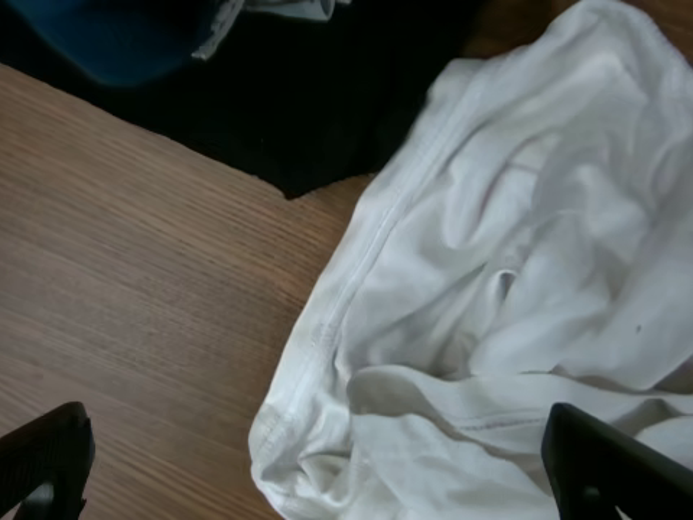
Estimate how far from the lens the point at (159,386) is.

24.0 cm

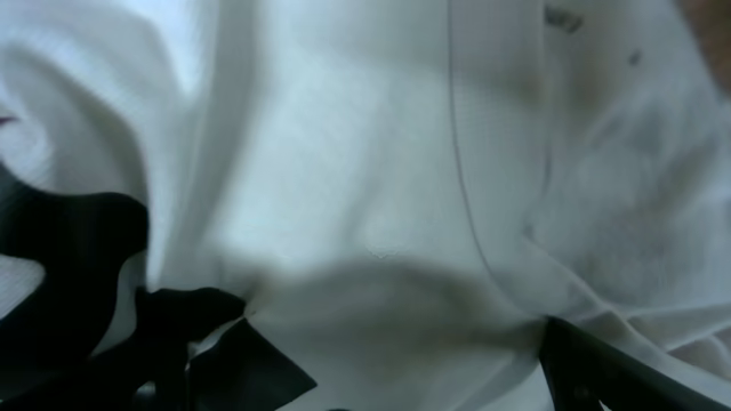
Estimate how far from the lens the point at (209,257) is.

11.0 cm

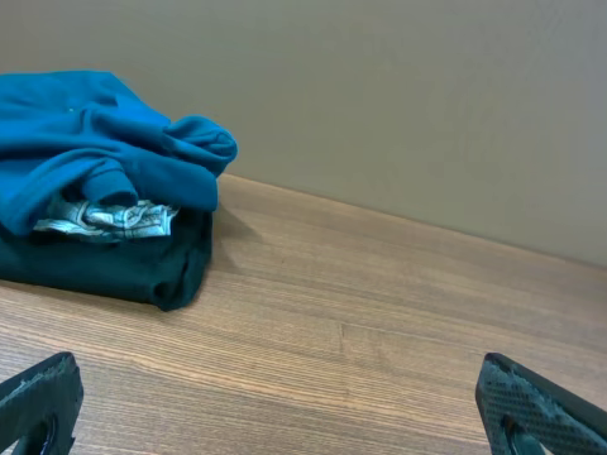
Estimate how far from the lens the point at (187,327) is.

33.1 cm

